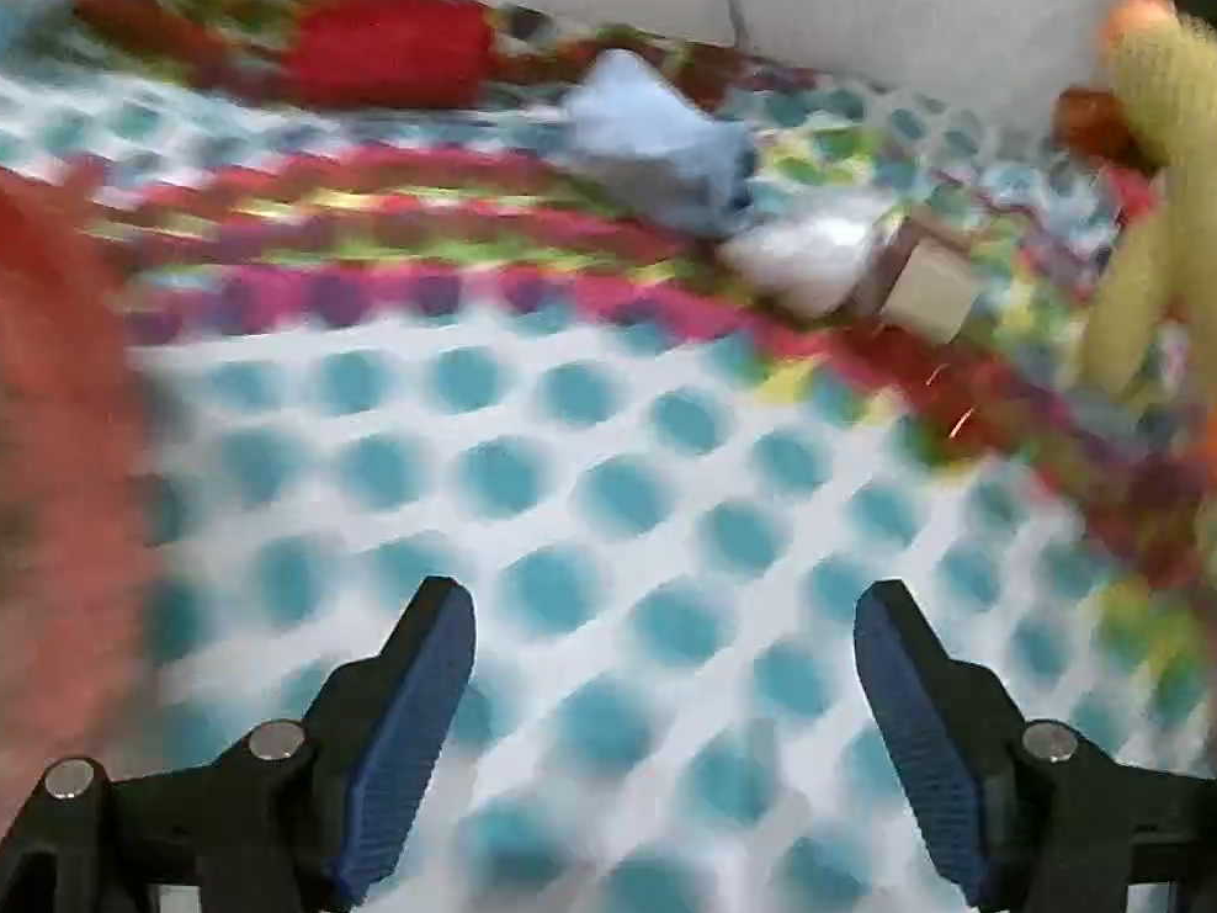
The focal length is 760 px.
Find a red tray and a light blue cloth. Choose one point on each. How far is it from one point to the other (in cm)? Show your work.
Red tray: at (60, 300), depth ≈ 18.1 cm
Light blue cloth: at (664, 139), depth ≈ 25.4 cm
Offset across the image ≈ 19.8 cm
Depth offset = 25.4 - 18.1 = 7.3 cm
Total distance = √(offset across the image² + depth offset²) = √(19.8² + 7.3²) = 21.1 cm
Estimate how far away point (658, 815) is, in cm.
15.5
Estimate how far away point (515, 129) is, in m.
0.309
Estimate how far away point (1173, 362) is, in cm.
31.6
